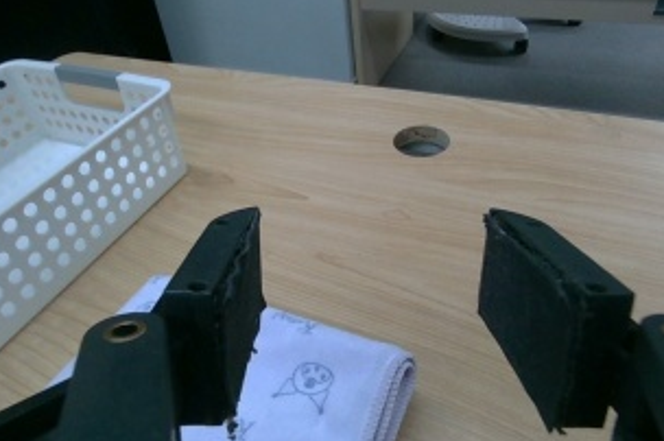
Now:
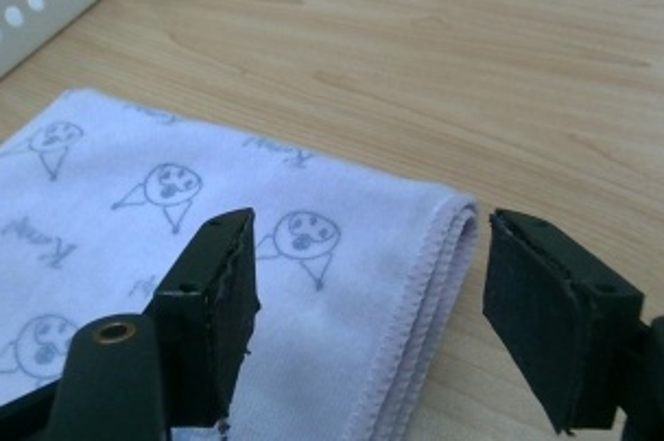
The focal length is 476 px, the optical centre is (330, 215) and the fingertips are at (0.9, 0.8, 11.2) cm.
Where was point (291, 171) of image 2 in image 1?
[302, 336]
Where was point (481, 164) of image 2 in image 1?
[428, 321]
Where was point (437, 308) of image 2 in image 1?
[390, 424]
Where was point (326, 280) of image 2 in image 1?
[325, 407]
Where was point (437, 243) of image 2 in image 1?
[388, 384]
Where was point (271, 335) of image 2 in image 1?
out of view
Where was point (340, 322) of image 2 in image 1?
[333, 433]
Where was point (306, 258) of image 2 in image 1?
[313, 393]
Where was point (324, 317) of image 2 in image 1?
[324, 430]
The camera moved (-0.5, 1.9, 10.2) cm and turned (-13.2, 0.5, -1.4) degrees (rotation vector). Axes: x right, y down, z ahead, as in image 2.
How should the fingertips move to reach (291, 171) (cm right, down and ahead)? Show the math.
In image 1: (302, 336)
Lens distortion: small
Without the rotation = (302, 336) rotated by (13.2, -0.5, 1.4) degrees = (297, 223)
Shift in y = 223 − 171 = 52 px
Pixels from centre = 223 − 215 = 8 px
Depth = (focal length × move down − pixels from centre × move ahead) ÷ shift = (476 × 1.9 − 8 × 10.2) ÷ 52 = (904.4 − 81.6) ÷ 52 = 822.8 ÷ 52 = 15.8 cm
Right of the camera = (x − centre x) × depth ÷ focal length = (291 − 330) × 15.8 ÷ 476 = -1.3 cm
Down from the camera = (y − centre y) × depth ÷ focal length = (171 − 215) × 15.8 ÷ 476 = -1.5 cm
Offset = (right, down, depth) − fingertips = (-1.3, -1.5, 15.8) − (0.9, 0.8, 11.2) = (-2.2, -2.3, 4.6) cm
Between the fingers? no
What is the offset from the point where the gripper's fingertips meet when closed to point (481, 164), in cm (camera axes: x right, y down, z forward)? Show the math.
In image 1: (428, 321)
Lens distortion: small
Without the rotation = (428, 321) rotated by (13.2, -0.5, 1.4) degrees = (420, 212)
Shift in x = 420 − 481 = -61 px
Pixels from centre = 420 − 330 = 90 px
Depth = (focal length × move right − pixels from centre × move ahead) ÷ shift = (476 × (-0.5) − 90 × 10.2) ÷ (-61) = (-238 − 918) ÷ (-61) = -1156 ÷ (-61) = 19.0 cm
Right of the camera = (x − centre x) × depth ÷ focal length = (481 − 330) × 19.0 ÷ 476 = 6.0 cm
Down from the camera = (y − centre y) × depth ÷ focal length = (164 − 215) × 19.0 ÷ 476 = -2.0 cm
Offset = (right, down, depth) − fingertips = (6.0, -2.0, 19.0) − (0.9, 0.8, 11.2) = (5.1, -2.8, 7.8) cm
Between the fingers? no
